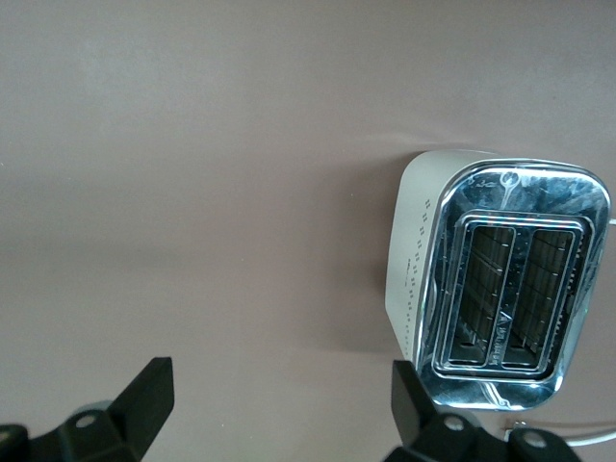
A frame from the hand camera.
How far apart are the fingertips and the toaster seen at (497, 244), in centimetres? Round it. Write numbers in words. Twenty-six centimetres.
